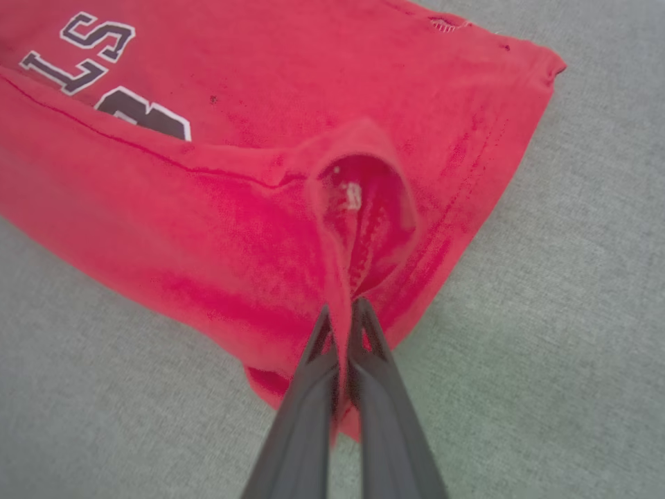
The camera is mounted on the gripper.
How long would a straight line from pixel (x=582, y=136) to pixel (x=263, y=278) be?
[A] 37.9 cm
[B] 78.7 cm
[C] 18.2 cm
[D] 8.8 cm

[C]

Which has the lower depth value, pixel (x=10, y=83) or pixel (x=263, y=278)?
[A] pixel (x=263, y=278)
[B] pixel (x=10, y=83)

[A]

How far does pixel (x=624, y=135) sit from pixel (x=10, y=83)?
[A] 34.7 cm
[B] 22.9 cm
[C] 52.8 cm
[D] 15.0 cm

[A]

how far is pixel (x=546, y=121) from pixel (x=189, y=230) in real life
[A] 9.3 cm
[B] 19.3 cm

[B]

